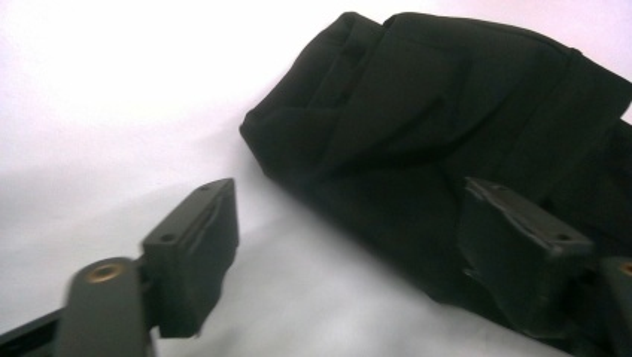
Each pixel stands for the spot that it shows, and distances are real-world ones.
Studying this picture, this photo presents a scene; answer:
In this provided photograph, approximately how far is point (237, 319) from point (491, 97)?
0.145 meters

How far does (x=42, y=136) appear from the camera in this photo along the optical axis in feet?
0.415

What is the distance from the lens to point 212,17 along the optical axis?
7.35 inches

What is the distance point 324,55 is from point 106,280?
13.9 centimetres

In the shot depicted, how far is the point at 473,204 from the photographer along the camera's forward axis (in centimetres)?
8.8

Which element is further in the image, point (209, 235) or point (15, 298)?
point (15, 298)

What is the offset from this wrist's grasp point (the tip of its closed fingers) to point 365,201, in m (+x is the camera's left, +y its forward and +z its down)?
(-0.009, 0.005, 0.001)

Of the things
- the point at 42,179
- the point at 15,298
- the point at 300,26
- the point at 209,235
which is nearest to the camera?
the point at 209,235

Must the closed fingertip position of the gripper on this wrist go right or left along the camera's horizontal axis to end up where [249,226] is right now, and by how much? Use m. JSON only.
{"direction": "left", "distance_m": 0.035}

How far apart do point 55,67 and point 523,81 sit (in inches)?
8.60

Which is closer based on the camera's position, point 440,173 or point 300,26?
point 440,173

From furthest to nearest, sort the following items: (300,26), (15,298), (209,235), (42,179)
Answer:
(300,26)
(42,179)
(15,298)
(209,235)

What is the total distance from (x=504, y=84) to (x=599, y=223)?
7.8 centimetres

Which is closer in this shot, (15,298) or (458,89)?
(15,298)

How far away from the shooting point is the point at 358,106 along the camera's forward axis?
138 millimetres

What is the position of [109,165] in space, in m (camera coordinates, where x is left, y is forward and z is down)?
(0.081, 0.126, -0.005)

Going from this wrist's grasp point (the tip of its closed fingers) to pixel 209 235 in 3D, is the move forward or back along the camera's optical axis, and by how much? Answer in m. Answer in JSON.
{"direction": "back", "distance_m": 0.037}

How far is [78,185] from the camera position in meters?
0.119

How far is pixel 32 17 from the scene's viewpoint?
0.158 metres

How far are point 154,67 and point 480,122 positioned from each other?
158mm

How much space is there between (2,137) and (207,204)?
0.340ft

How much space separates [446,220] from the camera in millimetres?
119

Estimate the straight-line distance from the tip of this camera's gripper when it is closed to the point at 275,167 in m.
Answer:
0.028

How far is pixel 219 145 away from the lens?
142mm

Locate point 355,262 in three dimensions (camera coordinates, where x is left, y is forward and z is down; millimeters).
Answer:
(-15, 120, 31)

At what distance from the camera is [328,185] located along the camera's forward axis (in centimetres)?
11.9

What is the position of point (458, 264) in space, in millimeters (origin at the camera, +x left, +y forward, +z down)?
(-47, 106, 28)
